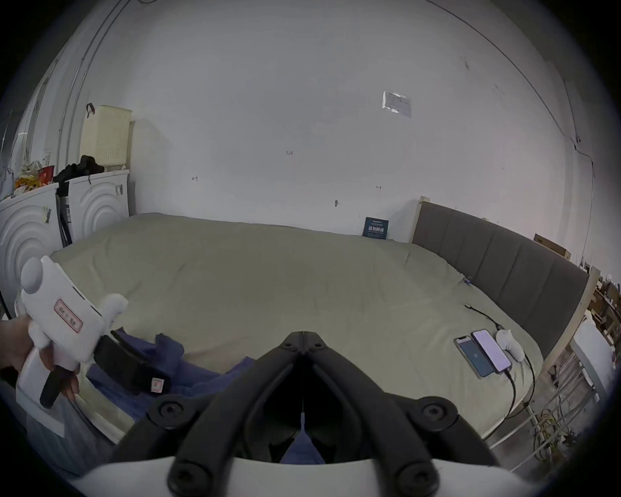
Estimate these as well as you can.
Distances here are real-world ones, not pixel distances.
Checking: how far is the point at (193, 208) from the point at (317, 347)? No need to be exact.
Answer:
~1398 mm
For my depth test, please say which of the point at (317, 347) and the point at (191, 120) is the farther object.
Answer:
The point at (191, 120)
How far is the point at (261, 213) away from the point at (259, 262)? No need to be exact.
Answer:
~640 mm
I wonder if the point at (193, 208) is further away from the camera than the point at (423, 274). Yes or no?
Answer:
Yes
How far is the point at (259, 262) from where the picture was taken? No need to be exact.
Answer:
~652 mm
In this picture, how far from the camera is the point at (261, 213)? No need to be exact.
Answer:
~1209 mm
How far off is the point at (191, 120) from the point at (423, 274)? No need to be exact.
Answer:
~1644 mm
